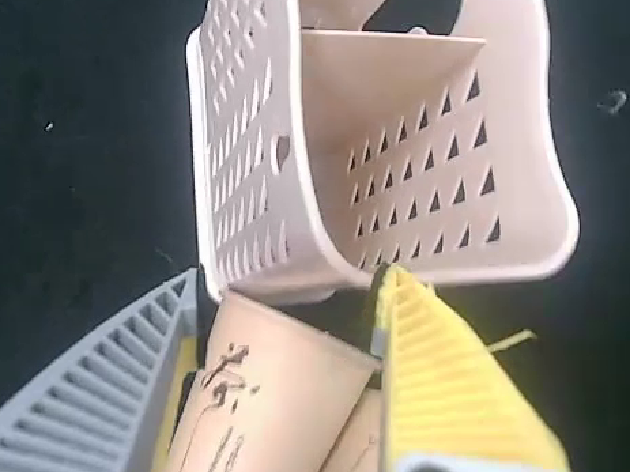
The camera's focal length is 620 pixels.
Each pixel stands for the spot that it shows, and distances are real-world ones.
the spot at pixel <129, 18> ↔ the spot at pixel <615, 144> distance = 29.2 centimeters.
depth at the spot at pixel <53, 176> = 28.2 centimeters.
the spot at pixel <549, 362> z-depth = 34.6 centimeters.
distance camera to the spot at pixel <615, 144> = 38.7 centimeters.
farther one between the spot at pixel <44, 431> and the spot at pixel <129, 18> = The spot at pixel <129, 18>.
